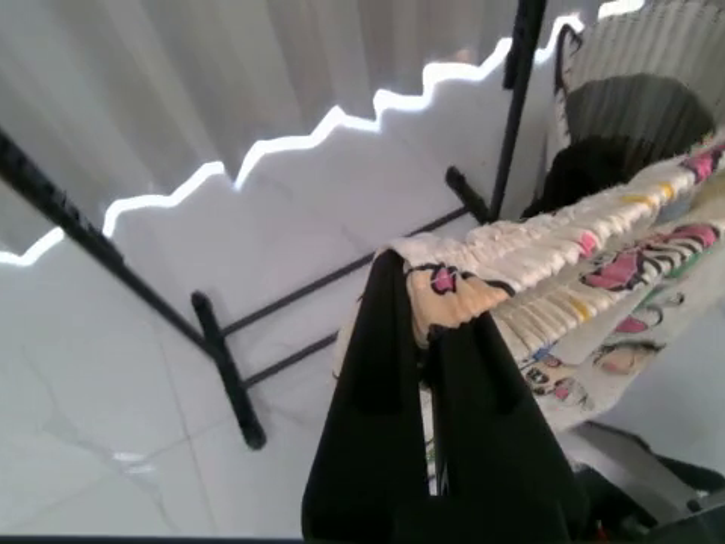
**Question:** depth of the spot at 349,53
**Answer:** 1.28 metres

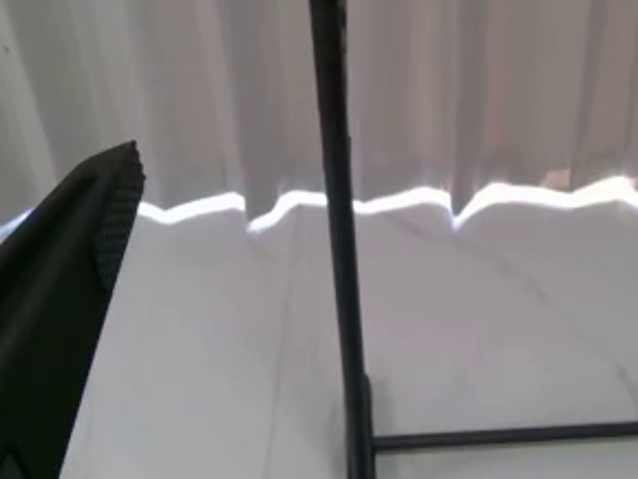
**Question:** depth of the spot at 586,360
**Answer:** 1.09 metres

